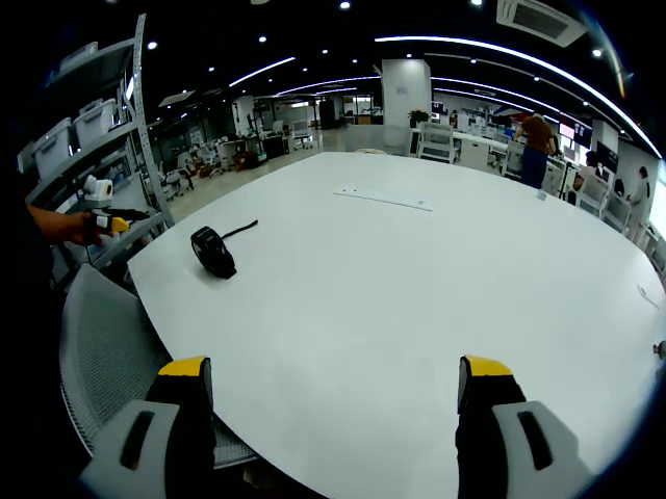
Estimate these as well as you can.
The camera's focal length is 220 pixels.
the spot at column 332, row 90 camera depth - 503.5 cm.
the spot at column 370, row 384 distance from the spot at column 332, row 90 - 689.1 cm.
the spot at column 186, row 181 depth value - 391.5 cm.
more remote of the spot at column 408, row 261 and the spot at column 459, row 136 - The spot at column 459, row 136.
